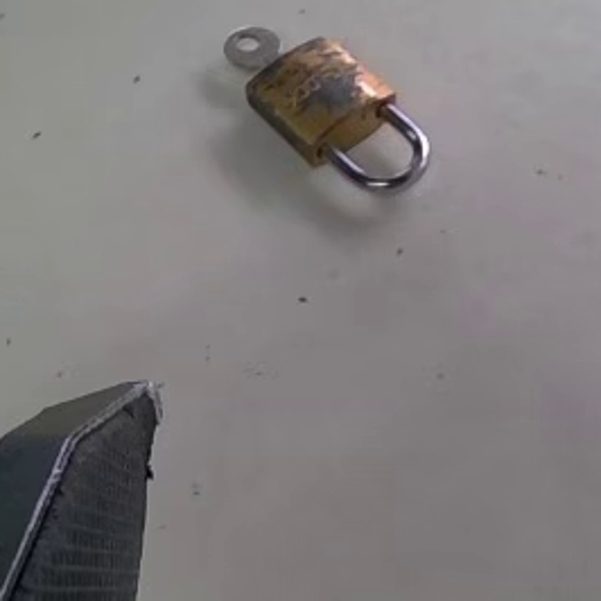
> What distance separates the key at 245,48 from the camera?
19 cm
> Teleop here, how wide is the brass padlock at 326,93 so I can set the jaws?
2 cm
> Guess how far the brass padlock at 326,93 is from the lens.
17 cm
